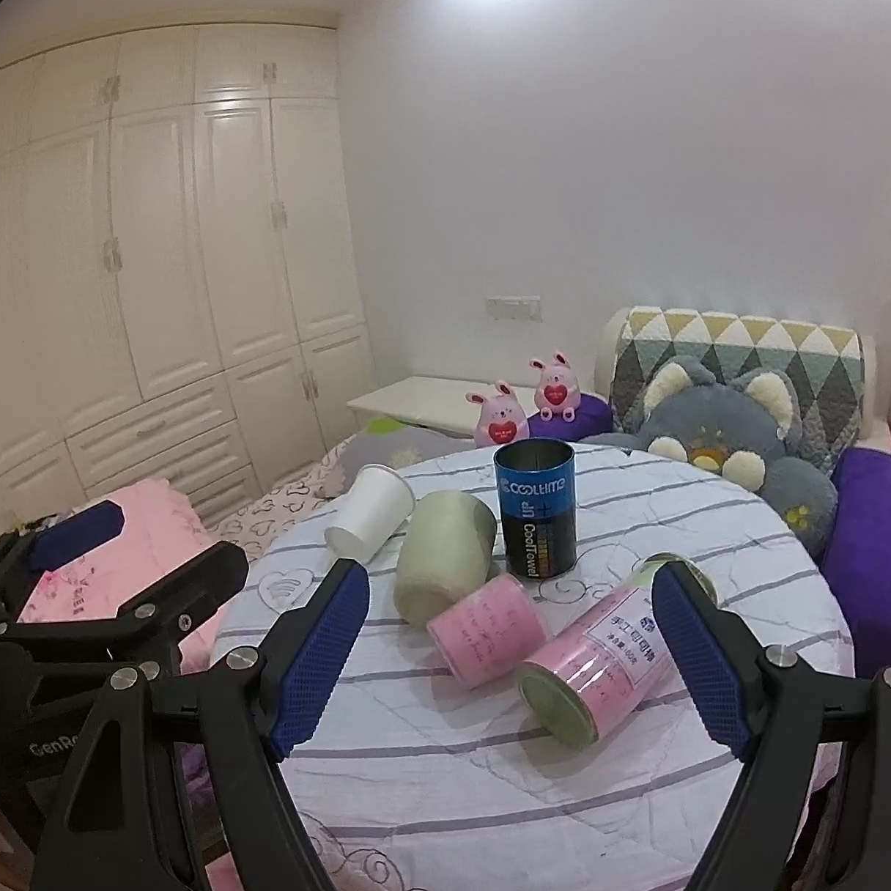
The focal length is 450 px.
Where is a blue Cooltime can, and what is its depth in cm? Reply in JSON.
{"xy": [535, 509], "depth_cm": 35.5}
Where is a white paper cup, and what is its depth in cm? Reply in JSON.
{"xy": [368, 511], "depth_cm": 42.7}
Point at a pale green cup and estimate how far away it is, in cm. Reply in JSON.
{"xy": [444, 557], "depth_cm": 33.5}
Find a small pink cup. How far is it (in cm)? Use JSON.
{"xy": [489, 631], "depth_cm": 27.5}
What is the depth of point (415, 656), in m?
0.313
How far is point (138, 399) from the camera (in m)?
1.349
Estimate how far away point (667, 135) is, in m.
0.987
